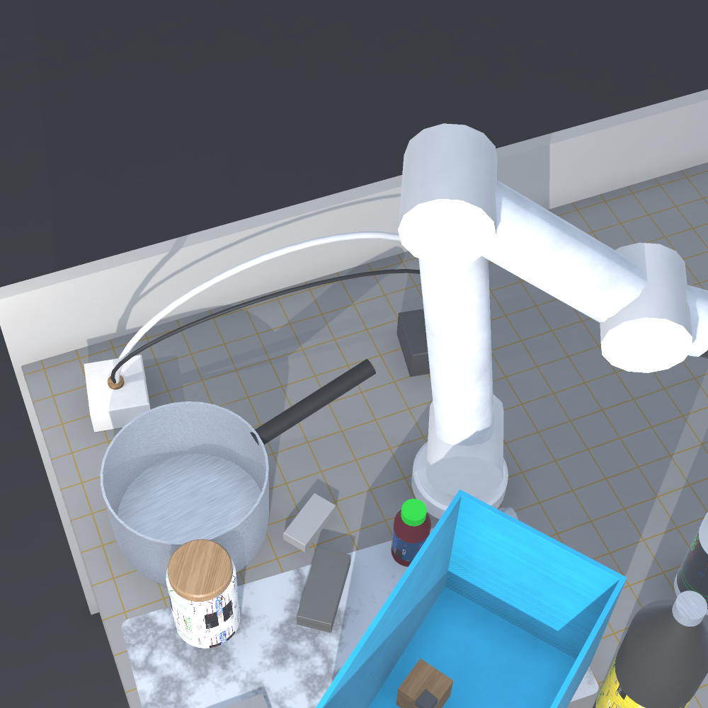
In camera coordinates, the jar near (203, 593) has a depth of 1.4 m.
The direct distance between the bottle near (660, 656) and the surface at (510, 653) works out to 0.3 m.
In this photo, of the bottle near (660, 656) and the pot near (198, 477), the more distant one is the pot.
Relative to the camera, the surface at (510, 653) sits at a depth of 1.5 m.
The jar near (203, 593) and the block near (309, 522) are 0.2 m apart.
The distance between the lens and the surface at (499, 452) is 1.5 m.
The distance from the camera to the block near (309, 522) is 1.6 m.
